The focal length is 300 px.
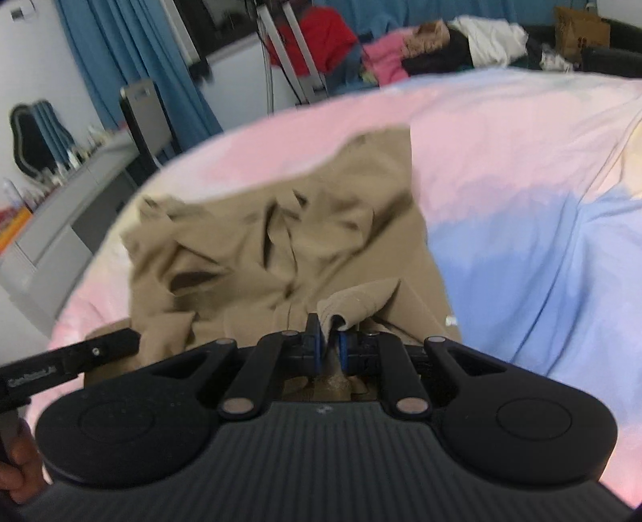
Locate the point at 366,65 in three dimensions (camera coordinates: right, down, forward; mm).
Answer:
(163, -774, 1071)

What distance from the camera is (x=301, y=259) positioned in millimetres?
182

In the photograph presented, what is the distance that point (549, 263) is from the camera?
0.547ft

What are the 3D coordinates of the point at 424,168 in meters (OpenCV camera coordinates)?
(0.091, -0.077, 0.263)

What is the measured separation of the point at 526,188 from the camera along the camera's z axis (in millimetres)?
218

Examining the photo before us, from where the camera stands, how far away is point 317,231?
0.616 feet

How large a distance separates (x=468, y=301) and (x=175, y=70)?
1.726m

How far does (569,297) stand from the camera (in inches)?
5.75

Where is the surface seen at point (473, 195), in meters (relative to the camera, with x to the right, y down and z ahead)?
(0.125, -0.047, 0.231)

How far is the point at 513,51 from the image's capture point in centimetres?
67.9

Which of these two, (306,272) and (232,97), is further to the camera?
(232,97)

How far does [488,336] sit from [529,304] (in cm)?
3.6

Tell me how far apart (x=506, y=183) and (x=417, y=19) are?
1.356 meters

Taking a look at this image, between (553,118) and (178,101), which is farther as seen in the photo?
(178,101)

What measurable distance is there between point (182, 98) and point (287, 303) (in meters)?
1.648

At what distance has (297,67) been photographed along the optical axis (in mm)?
1036

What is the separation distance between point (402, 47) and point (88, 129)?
181.8 cm

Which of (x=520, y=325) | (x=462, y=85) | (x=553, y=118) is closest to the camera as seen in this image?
(x=520, y=325)

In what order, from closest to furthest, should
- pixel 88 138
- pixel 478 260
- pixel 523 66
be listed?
pixel 478 260
pixel 523 66
pixel 88 138

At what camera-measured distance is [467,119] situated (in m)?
0.290

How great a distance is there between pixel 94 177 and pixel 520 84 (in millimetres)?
1499

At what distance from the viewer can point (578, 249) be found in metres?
0.162

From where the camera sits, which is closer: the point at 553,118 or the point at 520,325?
the point at 520,325
